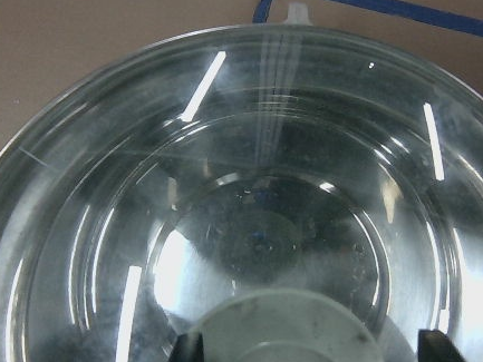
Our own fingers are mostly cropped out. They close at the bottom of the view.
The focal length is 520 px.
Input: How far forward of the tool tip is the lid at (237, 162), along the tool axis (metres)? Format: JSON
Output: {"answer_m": 0.076}
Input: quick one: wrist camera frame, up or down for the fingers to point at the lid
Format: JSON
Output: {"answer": "up"}
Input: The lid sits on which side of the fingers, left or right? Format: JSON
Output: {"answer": "left"}
